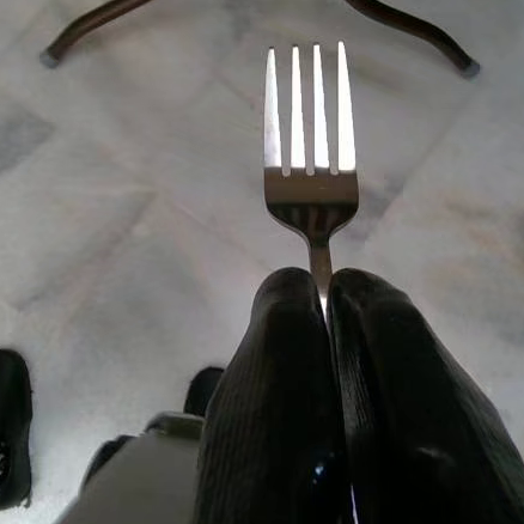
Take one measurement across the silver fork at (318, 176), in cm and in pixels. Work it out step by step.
Real span ≈ 2.3 cm
Edges: (265, 181), (355, 174)
Apparent span = √((355 - 265)² + (181 - 174)²) = 90 px
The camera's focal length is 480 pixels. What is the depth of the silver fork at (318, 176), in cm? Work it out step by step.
Distance = focal length · real span / apparent span = 480 · 2.3 / 90 = 12.3 cm
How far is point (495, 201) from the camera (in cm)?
68.9
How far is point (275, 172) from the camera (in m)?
0.122
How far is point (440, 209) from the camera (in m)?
0.685
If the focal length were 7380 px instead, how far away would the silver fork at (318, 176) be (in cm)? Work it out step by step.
Distance = focal length · real span / apparent span = 7380 · 2.3 / 90 = 188.6 cm
